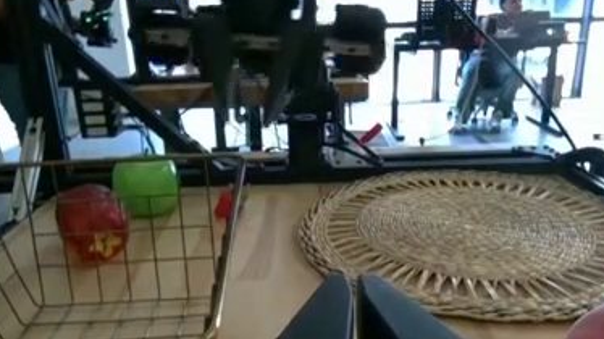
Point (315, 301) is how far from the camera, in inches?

around 3.5 in

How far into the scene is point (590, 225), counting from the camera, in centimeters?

around 55.4 cm

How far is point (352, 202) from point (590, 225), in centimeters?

around 25.9 cm

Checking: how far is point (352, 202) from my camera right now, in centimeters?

around 63.1 cm

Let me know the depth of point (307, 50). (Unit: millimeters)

around 390 mm

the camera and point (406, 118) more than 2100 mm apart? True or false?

true

